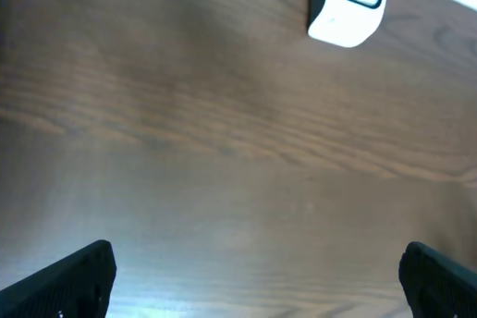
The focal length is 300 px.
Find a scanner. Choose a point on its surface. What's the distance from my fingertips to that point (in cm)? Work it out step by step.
Where the fingertips would meet: pixel (253, 258), depth: about 9.5 cm
Scanner: pixel (348, 7), depth: about 38.0 cm
Ahead = object depth - fingertip depth = 38.0 - 9.5 = 28.5 cm
Right of the fingertips: about 11.8 cm
Down from the fingertips: about -21.8 cm
Distance = sqrt(ahead^2 + right^2 + down^2) = sqrt(28.5^2 + 11.8^2 + (-21.8)^2) = 37.8 cm
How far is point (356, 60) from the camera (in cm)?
45.5
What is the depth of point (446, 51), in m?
0.533
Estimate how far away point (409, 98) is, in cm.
48.6
